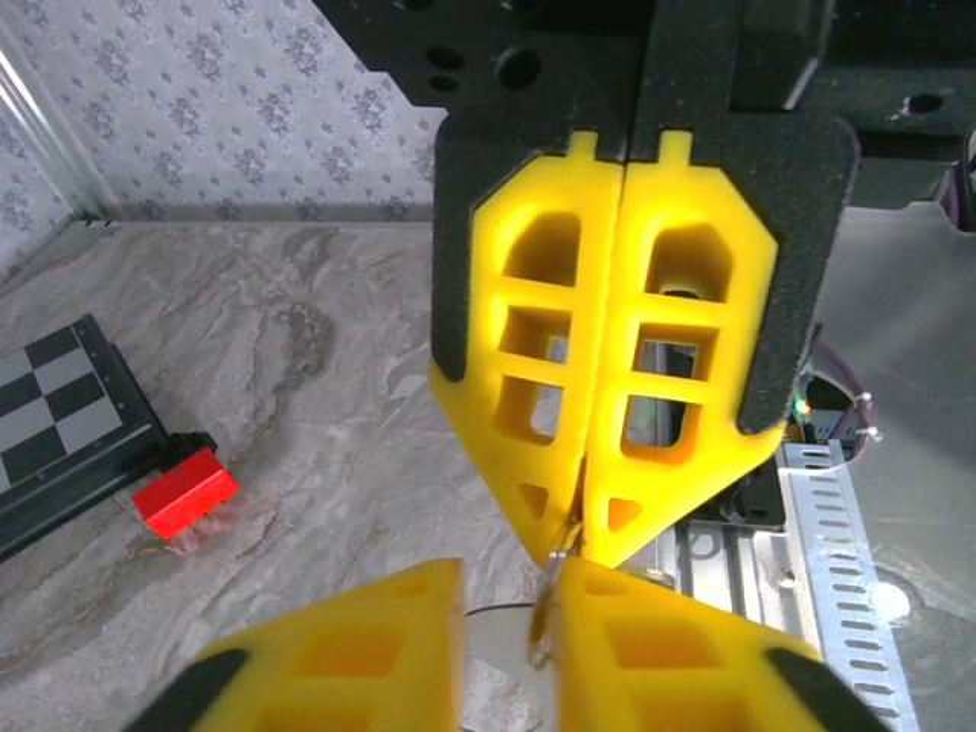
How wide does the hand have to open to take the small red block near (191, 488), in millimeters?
about 39 millimeters
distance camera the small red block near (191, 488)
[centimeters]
about 41.8 centimeters
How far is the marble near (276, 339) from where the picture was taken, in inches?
about 22.0 inches
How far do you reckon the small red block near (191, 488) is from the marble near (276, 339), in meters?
about 0.180 meters
